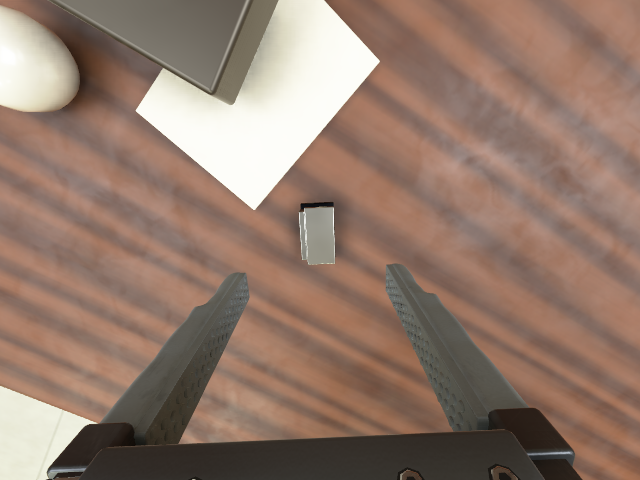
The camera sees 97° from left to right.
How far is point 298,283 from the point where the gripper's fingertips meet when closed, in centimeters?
15.2

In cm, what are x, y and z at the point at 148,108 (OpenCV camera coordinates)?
(-15.8, -12.1, 26.0)

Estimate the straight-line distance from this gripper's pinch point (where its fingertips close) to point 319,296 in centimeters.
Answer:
15.8

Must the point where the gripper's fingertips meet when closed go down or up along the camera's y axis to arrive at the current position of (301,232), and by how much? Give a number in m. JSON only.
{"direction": "up", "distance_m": 0.032}

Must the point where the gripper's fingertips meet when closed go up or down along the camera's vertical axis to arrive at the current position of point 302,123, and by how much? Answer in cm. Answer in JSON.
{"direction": "up", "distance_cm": 13.3}

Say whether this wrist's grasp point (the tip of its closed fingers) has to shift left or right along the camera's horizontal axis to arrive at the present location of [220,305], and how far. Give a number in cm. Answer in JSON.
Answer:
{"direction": "left", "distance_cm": 4.3}

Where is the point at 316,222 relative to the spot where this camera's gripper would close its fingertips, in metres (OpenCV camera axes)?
(-0.001, -0.041, 0.104)

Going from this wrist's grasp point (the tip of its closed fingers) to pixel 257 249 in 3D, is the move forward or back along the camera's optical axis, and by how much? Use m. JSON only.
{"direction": "forward", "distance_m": 0.137}

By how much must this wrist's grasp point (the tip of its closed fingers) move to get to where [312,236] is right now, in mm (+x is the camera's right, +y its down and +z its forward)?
(-5, -28, 108)

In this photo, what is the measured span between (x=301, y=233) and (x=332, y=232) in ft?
0.101

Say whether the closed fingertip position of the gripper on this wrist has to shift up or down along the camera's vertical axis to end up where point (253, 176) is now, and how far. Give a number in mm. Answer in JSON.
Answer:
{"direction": "up", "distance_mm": 87}

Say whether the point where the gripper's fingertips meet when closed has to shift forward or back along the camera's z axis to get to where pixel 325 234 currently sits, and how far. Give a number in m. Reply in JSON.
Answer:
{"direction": "forward", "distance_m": 0.107}

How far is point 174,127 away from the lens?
264 millimetres

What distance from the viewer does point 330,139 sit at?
270 millimetres

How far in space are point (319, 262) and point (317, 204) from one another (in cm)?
5.8

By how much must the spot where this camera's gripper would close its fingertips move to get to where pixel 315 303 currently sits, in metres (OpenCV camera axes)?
(-0.003, 0.048, 0.156)

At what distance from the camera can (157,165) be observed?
27.8cm

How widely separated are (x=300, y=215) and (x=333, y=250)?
4.7 centimetres

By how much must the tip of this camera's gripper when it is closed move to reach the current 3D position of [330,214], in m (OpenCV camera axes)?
(0.012, -0.049, 0.101)

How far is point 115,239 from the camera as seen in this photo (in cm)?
30.1
